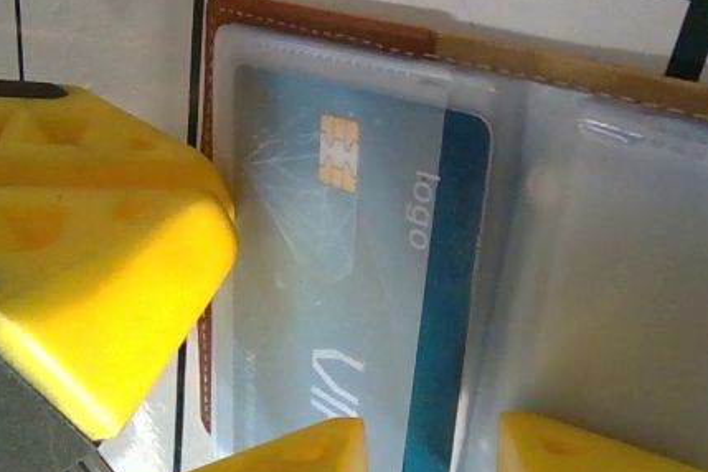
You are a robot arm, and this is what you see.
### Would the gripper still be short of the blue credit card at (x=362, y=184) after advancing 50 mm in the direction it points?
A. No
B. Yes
A

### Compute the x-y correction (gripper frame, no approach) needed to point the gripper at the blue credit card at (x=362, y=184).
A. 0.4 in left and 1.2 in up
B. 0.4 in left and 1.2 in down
A

